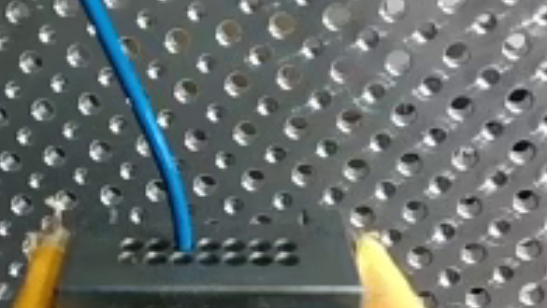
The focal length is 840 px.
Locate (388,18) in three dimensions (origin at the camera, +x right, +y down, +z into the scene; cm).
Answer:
(4.1, -4.9, 31.0)

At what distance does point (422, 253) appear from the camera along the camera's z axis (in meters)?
0.34

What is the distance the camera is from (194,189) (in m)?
0.34

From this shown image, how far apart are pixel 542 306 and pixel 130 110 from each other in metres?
0.18

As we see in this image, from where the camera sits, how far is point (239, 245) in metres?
0.12

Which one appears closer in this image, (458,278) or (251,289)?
(251,289)

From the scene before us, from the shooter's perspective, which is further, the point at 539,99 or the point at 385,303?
the point at 539,99

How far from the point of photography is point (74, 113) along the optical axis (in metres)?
0.33

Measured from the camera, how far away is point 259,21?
31.3 cm

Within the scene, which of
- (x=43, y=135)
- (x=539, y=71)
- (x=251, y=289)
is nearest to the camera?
(x=251, y=289)

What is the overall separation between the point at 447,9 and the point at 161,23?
0.10 meters

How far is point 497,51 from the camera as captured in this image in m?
0.31

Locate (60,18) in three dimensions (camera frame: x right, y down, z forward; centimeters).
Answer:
(-8.2, -5.2, 31.8)

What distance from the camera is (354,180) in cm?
33.3

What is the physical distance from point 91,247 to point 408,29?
0.21 meters

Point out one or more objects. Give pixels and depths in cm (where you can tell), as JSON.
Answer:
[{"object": "dark connector", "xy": [208, 278], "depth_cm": 11.3}, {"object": "blue cable", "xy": [88, 4]}]

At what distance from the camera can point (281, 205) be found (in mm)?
341

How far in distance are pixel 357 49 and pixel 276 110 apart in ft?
0.13
